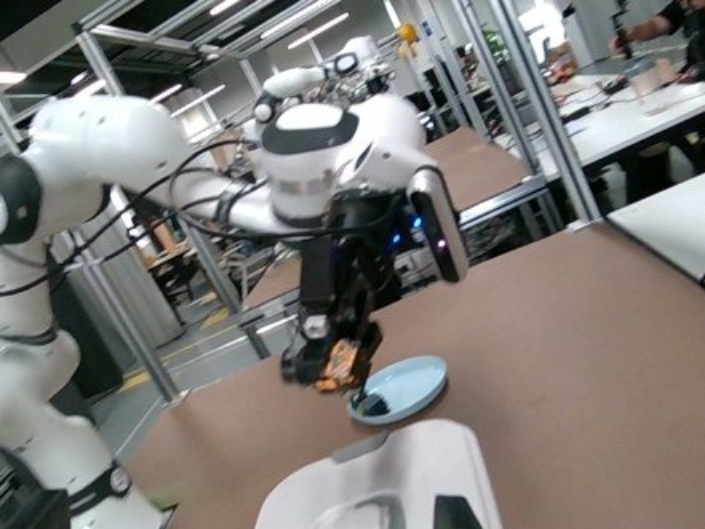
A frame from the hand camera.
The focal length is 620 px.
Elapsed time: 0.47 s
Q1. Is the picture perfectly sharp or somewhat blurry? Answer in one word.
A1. Blurry

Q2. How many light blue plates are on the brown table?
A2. There is one light blue plate on the table.

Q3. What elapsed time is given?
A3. 0.47 s

Q4. Please report the distance between the lens and the spot at x=339, y=366. Roughly is fine.
A4. ~62 centimetres

Q5. Give me the depth of the surface at x=307, y=494. Roughly is fine.
A5. ~58 centimetres

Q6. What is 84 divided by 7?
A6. 84 divided by 7 is 12.

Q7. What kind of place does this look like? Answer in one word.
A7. Lab

Q8. Looking at this photo, is the surface at x=199, y=221 farther from the camera than the surface at x=288, y=117? Return a boolean.
A8. true

